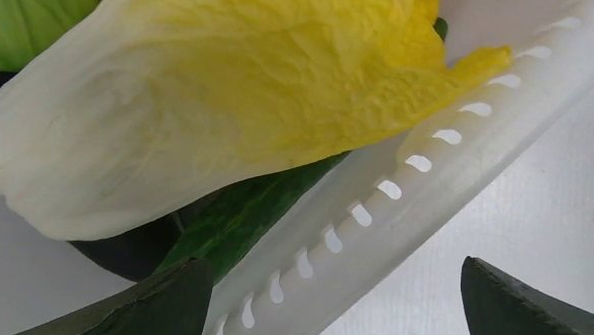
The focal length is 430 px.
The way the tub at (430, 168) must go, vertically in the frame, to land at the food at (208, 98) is up.
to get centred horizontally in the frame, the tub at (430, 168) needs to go left.
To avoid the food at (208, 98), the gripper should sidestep right.
